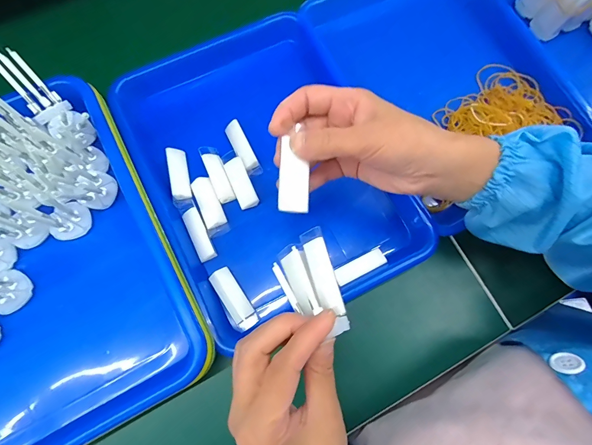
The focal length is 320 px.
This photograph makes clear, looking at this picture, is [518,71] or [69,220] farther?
[518,71]

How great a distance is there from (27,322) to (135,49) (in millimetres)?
700

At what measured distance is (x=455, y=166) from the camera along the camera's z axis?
0.748 ft

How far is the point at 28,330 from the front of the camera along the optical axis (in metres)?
0.304

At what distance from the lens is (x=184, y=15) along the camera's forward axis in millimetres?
782

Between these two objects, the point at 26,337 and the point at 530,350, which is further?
the point at 26,337

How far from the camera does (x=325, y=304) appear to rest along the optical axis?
21.5 cm

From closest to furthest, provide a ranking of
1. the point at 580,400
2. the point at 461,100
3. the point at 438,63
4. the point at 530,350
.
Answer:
1. the point at 580,400
2. the point at 530,350
3. the point at 461,100
4. the point at 438,63

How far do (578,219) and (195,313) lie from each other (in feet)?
1.074

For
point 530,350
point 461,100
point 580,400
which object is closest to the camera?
point 580,400

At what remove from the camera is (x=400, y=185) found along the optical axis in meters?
0.245

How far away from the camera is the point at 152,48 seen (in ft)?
2.613

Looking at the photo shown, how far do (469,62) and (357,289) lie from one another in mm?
373

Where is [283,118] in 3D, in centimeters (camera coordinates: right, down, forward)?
(-0.9, -7.6, 23.9)

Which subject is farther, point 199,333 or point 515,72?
point 515,72

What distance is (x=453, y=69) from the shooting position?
47.2 centimetres

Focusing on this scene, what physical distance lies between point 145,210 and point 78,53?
0.629 m

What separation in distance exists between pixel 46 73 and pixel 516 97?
2.819 feet

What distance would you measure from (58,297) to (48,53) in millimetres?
618

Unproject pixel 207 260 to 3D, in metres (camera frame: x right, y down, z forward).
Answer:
(-0.089, 0.039, 0.329)

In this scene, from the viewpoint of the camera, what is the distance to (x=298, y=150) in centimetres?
22.9

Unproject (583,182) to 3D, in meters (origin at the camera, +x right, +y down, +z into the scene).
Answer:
(0.210, -0.028, 0.227)

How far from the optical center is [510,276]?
0.336m
